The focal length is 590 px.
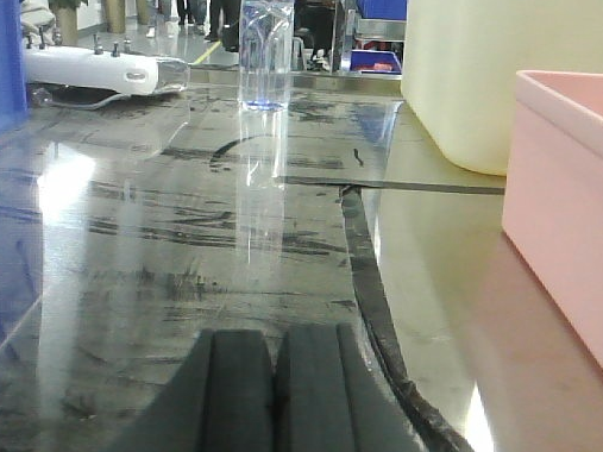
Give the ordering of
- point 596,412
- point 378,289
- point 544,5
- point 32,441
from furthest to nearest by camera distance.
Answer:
point 544,5 > point 378,289 > point 596,412 > point 32,441

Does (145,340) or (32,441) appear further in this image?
(145,340)

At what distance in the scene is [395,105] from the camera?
0.751 meters

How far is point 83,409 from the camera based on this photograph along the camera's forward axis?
221 millimetres

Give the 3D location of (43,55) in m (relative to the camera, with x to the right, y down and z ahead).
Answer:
(-0.280, -0.186, 0.625)

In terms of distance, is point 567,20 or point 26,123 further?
point 26,123

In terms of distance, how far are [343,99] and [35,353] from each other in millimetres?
591

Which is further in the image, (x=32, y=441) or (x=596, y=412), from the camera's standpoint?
(x=596, y=412)

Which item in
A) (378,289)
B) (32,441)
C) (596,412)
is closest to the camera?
(32,441)

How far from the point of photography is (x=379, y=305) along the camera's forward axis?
12.03 inches

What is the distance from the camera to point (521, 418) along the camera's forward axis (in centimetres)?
23.8

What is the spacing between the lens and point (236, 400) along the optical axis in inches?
3.39

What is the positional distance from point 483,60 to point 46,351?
0.377m

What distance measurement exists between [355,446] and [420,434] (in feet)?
0.529

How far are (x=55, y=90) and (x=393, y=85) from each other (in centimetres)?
45.0

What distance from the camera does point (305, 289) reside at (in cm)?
31.3

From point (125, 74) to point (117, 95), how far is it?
0.088ft

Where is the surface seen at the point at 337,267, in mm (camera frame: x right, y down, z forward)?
(21, 24, 340)

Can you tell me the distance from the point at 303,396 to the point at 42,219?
328 millimetres

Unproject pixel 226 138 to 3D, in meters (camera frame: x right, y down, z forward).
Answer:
(-0.073, -0.085, 0.568)

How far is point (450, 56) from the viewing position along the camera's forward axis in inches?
19.93

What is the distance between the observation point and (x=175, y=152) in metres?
0.514

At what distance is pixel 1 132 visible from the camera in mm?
510
